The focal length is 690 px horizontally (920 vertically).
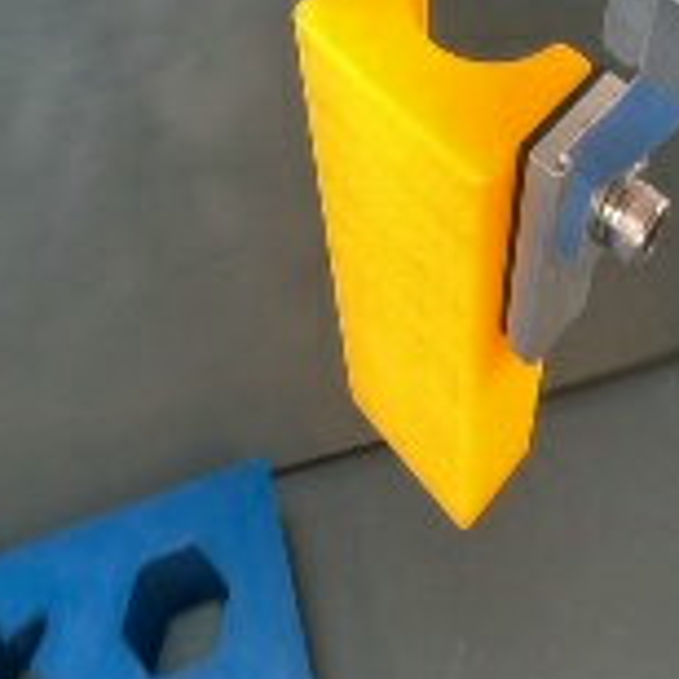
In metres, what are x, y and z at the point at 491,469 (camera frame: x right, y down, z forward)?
(0.039, 0.025, 0.174)

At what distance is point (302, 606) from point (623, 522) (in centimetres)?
16.7

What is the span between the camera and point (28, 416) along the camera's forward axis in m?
0.340

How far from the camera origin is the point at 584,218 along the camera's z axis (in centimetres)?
10.5

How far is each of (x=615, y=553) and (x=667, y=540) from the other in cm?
2.9

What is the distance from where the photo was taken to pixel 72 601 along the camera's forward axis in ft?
0.949

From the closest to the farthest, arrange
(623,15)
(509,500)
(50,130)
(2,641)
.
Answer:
(623,15), (2,641), (50,130), (509,500)

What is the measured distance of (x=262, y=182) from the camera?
0.337 metres

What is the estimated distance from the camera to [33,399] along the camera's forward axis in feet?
1.112

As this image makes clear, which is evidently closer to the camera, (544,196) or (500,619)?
(544,196)

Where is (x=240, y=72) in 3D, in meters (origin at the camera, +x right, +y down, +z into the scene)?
(-0.046, -0.094, 0.329)

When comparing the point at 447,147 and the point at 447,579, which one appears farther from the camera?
the point at 447,579

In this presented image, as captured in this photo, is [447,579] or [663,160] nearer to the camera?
[447,579]

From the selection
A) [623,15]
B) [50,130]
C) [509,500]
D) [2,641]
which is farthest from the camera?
[509,500]

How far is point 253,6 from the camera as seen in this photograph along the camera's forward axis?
32.6cm

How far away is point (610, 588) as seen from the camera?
0.327 meters

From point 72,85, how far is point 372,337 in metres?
0.220

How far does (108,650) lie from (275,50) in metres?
0.210

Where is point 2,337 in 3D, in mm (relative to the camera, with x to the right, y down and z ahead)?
(-155, -1, 333)

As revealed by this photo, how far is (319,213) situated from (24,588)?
0.178 metres

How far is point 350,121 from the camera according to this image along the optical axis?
4.94 inches

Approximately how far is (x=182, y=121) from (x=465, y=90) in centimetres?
24.0

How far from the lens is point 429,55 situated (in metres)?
0.117
